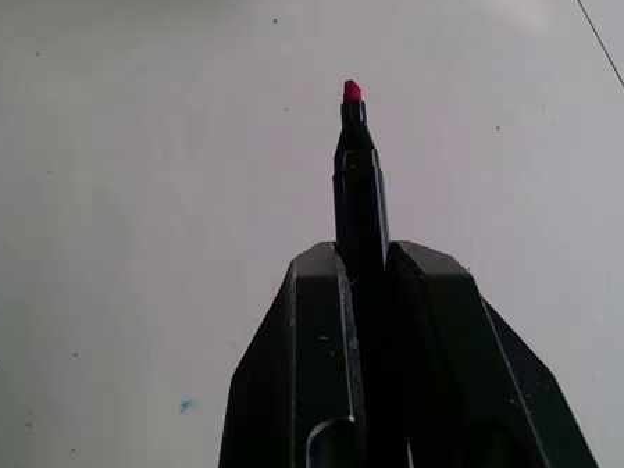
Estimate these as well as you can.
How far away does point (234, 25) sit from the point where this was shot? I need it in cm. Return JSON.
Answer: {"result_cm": 22.2}
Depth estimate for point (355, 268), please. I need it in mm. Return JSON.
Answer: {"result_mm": 90}
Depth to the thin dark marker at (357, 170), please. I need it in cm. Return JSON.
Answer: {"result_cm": 9.9}
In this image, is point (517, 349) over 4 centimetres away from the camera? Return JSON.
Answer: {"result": true}
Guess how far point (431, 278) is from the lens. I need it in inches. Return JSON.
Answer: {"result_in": 2.9}
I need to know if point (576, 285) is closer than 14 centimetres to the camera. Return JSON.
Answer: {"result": false}
